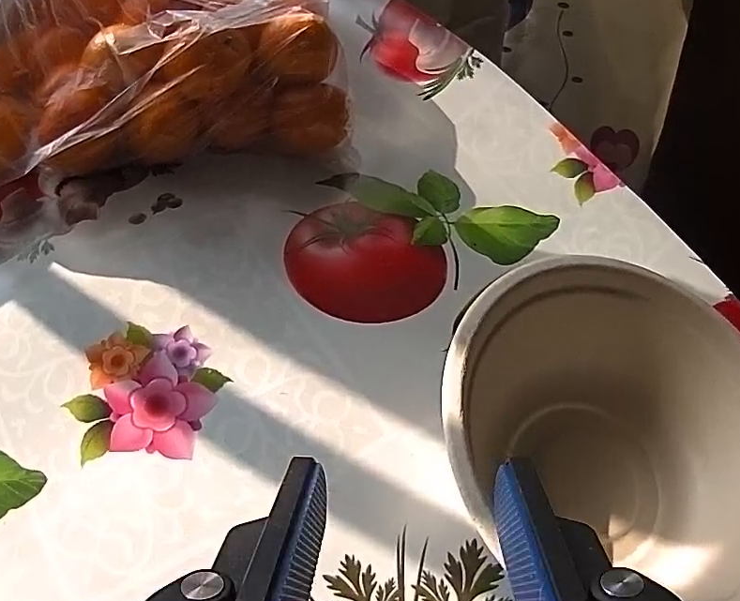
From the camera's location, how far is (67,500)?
16.1 cm

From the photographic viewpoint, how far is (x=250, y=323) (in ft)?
0.699

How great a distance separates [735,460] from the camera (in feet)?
0.559

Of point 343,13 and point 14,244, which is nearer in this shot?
point 14,244

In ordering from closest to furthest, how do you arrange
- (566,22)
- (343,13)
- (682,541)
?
1. (682,541)
2. (343,13)
3. (566,22)

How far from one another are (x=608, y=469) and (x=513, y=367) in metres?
0.059

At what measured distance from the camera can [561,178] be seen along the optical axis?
0.907 ft

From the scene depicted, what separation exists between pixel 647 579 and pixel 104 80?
10.18 inches

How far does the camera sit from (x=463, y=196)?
10.87 inches

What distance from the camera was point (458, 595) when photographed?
0.162 meters

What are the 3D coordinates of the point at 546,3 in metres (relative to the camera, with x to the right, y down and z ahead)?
(0.130, -0.228, 0.382)

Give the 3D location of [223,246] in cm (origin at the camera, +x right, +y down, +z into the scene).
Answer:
(-6.1, -2.3, 23.4)

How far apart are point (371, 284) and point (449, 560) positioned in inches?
4.42

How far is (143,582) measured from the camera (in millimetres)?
150

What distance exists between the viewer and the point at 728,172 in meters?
0.763

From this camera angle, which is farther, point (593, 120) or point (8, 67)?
point (593, 120)

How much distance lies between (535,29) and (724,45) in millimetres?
525

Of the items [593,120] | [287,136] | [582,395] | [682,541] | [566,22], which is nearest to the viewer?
[682,541]

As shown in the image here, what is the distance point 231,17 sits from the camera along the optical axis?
0.760 feet

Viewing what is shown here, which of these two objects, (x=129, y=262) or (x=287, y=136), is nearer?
(x=129, y=262)

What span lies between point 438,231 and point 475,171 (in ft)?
0.164

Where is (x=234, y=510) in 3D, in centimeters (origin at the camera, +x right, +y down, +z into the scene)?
(-4.3, 6.5, 16.9)

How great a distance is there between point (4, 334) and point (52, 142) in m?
0.088
